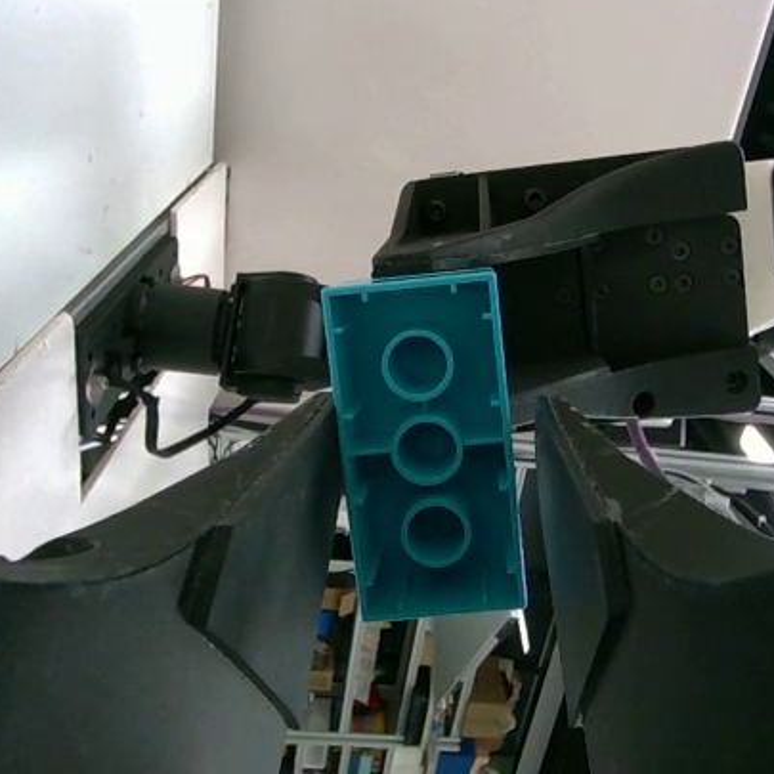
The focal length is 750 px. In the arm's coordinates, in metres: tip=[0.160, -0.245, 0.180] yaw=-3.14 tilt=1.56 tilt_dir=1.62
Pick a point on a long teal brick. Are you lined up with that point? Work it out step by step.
Long teal brick: at (423, 451)
Going straight down, the gripper lands at: (428, 404)
Gap right in the picture ≈ -0.003 m
Gap up in the picture ≈ 0.009 m (measured parallel to the ground, though from here the point appears below the landing spot)
Picture right, in the arm's axes = (cos(yaw), sin(yaw)) = (cos(-3.14), sin(-3.14)) = (-1.000, -0.002)
Picture up, in the arm's axes = (-sin(yaw), cos(yaw)) = (0.002, -1.000)
Move = gap right · picture right + gap up · picture up = -0.003 · (-1.000, -0.002) + 0.009 · (0.002, -1.000) = (0.003, -0.009) m
New position = tip + move = (0.160, -0.245) + (0.003, -0.009) = (0.163, -0.254) m
Length of the move = √(0.003² + (-0.009)²) = 0.009 m
Lined up (within 0.02 m)? 0.009 < 0.02, so yes
